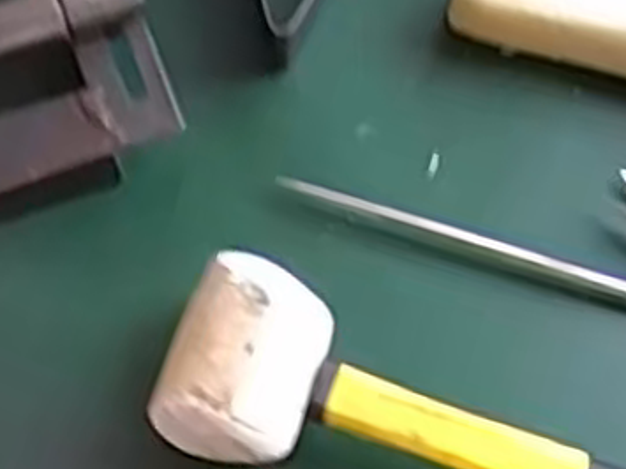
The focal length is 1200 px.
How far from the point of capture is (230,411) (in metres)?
0.39

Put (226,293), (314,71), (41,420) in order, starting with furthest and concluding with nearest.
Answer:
1. (314,71)
2. (41,420)
3. (226,293)

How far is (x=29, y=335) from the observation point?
45.8cm

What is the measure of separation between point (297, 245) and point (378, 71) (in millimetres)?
86

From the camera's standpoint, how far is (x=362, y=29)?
508 mm

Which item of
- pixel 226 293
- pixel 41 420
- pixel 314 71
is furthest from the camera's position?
pixel 314 71

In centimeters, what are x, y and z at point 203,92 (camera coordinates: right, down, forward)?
(-4.5, -5.8, 48.6)

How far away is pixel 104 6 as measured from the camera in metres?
0.45

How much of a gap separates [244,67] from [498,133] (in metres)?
0.11

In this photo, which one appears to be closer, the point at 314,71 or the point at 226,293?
the point at 226,293

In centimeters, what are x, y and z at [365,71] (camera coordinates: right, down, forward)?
(2.2, -6.8, 49.9)

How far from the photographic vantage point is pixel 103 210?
1.546 feet

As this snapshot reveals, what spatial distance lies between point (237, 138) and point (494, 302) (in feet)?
0.40

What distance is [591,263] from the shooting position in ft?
1.54

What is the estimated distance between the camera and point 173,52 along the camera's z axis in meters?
0.49

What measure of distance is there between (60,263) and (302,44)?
0.14 meters

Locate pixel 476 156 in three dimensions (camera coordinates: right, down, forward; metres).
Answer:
(0.066, -0.032, 0.487)

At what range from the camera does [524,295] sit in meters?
0.47

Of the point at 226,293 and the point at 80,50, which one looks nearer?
the point at 226,293

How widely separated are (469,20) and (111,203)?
0.536 ft

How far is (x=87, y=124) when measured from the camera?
1.481 ft

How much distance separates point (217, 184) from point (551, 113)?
0.14m
